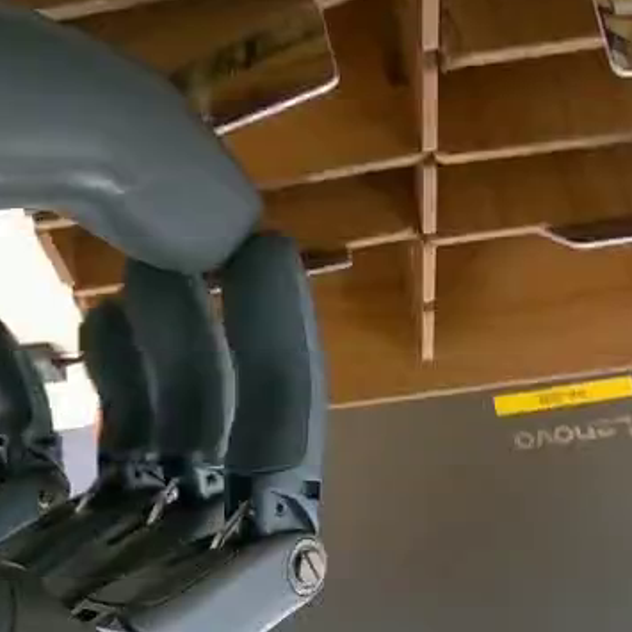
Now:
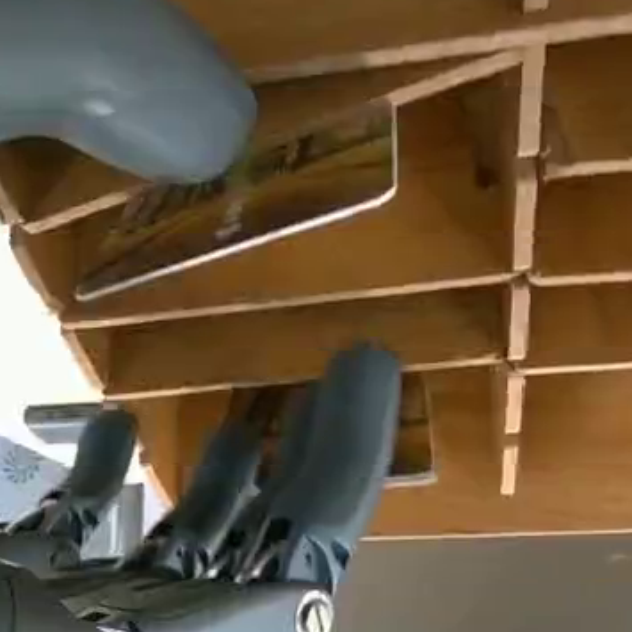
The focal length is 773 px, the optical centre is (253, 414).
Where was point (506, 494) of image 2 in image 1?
[427, 358]
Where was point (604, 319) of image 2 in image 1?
[498, 193]
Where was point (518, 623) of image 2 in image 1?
[440, 499]
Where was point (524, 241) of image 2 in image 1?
[430, 125]
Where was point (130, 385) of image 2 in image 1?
[101, 278]
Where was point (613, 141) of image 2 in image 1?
[497, 34]
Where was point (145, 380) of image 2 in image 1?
[113, 271]
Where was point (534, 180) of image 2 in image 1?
[436, 71]
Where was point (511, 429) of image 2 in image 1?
[428, 298]
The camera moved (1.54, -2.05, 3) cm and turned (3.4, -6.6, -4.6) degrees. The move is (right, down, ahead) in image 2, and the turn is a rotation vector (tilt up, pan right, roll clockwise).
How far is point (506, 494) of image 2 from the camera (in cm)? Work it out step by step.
Same point in image 1: (427, 358)
Lens distortion: small
Corrected for the turn = (427, 358) rotated by (-3.4, 6.6, 4.6) degrees = (525, 421)
Parallax in y = 421 − 494 = -73 px
Pixels from centre = 421 − 414 = 7 px
Depth = (focal length × move down − pixels from centre × move ahead) / parallax = (773 × (-2.05) − 7 × 3) / (-73) = (-1584.65 − 21) / (-73) = -1605.65 / (-73) = 22.0 cm
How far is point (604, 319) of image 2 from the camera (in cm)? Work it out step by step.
Same point in image 1: (498, 193)
Lens distortion: small
Corrected for the turn = (498, 193) rotated by (-3.4, 6.6, 4.6) degrees = (612, 257)
Parallax in y = 257 − 319 = -62 px
Pixels from centre = 257 − 414 = -157 px
Depth = (focal length × move down − pixels from centre × move ahead) / parallax = (773 × (-2.05) − (-157) × 3) / (-62) = (-1584.65 − (-471)) / (-62) = -1113.65 / (-62) = 18.0 cm
